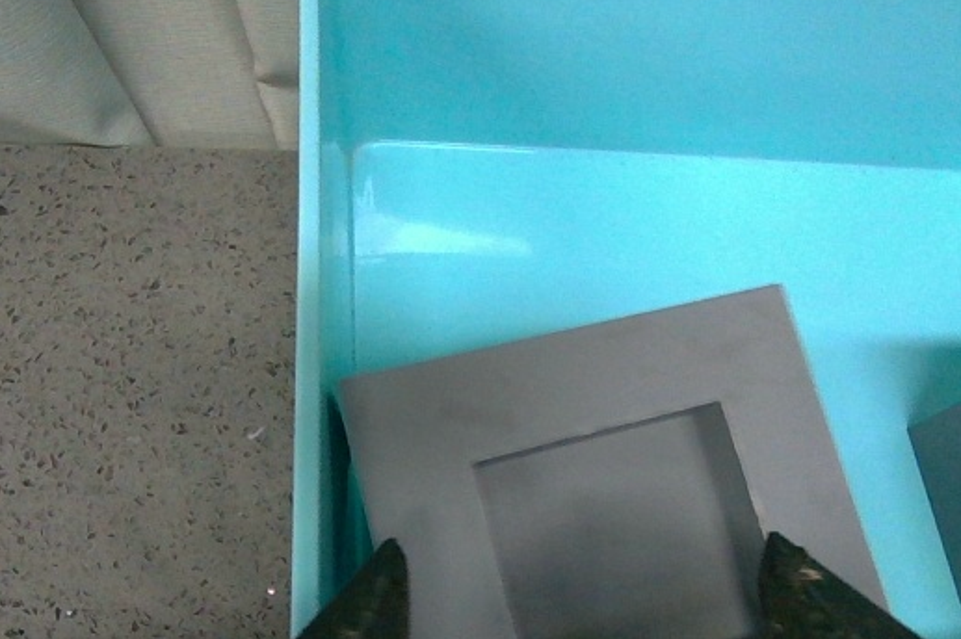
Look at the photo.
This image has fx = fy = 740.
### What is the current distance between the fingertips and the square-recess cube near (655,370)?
Looks like 6.6 centimetres.

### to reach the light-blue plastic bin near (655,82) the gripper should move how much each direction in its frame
You'd move 4.2 centimetres to the right, 4.3 centimetres up and 19.9 centimetres forward.

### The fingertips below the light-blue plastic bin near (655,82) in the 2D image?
Yes.

